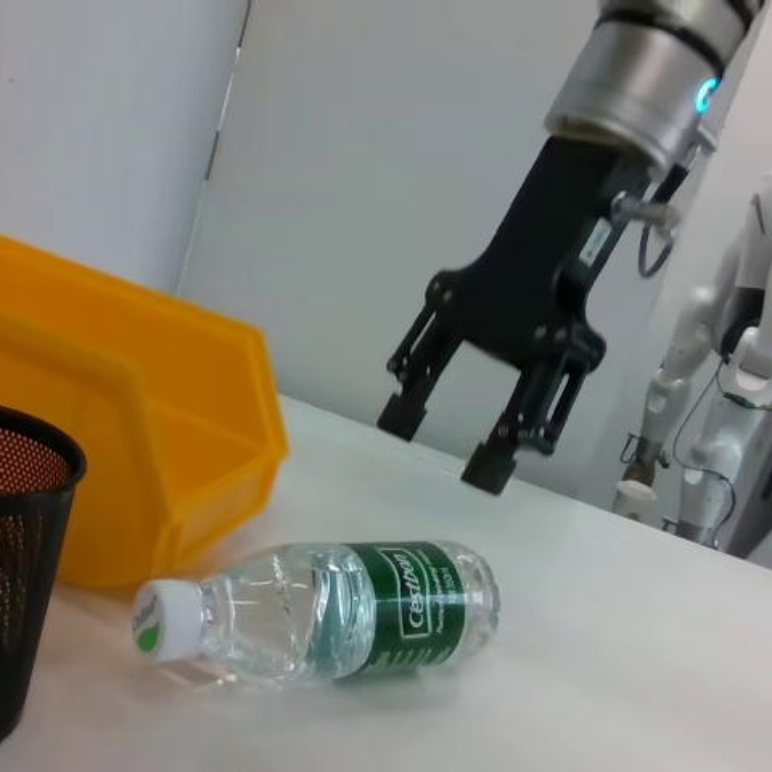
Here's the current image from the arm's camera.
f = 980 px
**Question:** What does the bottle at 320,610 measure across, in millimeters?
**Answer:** Around 61 mm.

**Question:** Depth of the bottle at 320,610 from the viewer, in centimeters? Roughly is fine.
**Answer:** Around 42 cm.

